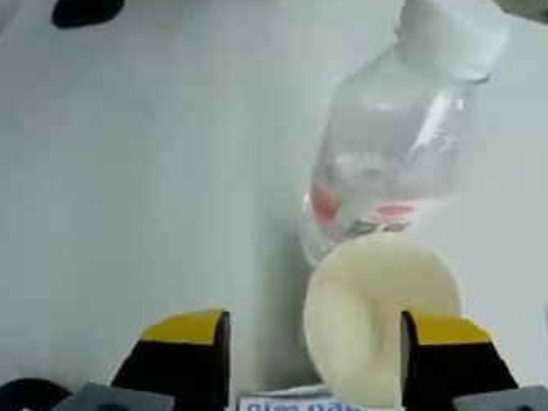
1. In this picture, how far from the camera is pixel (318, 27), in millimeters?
Roughly 346mm.
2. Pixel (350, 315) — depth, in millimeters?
Pixel (350, 315) sits about 130mm away.
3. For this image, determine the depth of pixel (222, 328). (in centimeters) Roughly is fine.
10cm or so.
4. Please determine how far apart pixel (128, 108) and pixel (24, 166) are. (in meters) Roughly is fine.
Looks like 0.11m.
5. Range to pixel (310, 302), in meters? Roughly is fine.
Its depth is about 0.13m.
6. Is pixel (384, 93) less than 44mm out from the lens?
Nope
